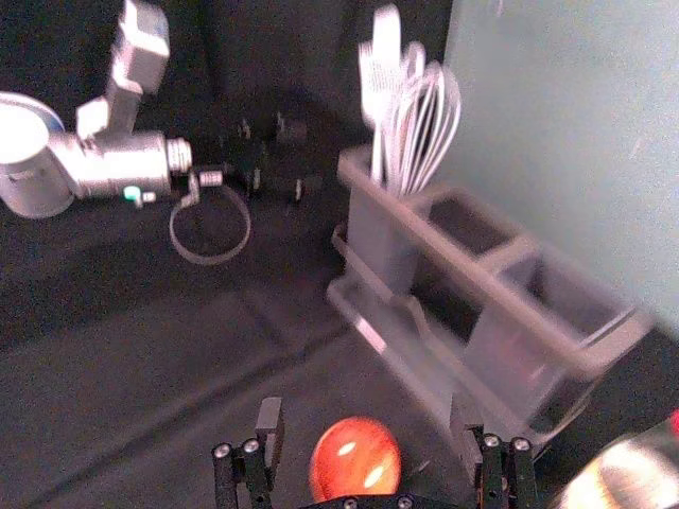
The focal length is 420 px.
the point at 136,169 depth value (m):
0.381
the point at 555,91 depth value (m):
0.744
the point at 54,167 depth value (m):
0.361
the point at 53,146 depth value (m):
0.352
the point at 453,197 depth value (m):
0.312
